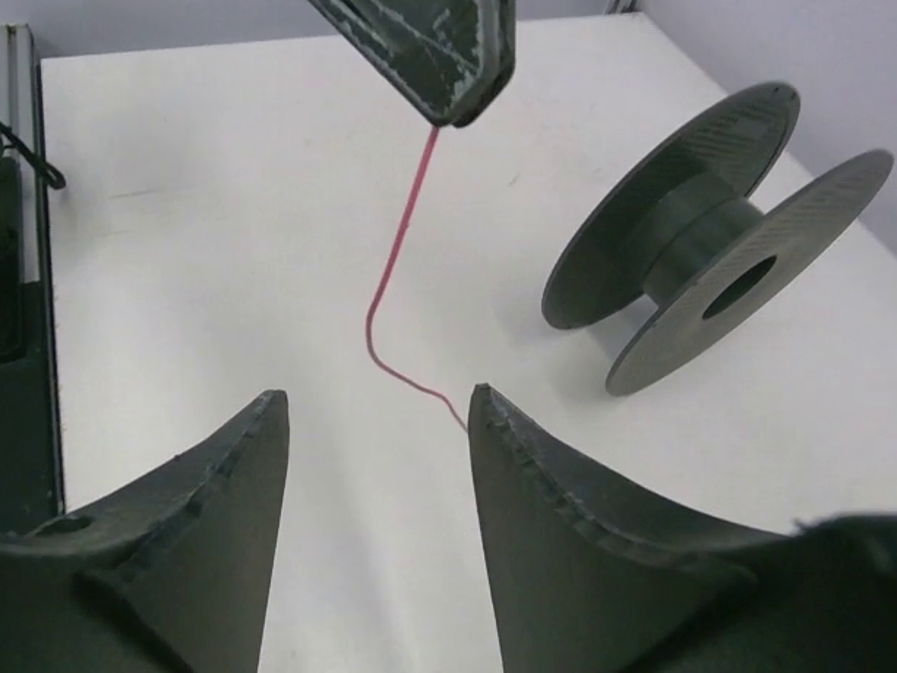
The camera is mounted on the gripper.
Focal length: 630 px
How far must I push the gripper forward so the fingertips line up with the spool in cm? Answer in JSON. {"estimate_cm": 17.9}
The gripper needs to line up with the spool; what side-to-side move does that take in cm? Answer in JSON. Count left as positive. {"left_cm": -17.3}
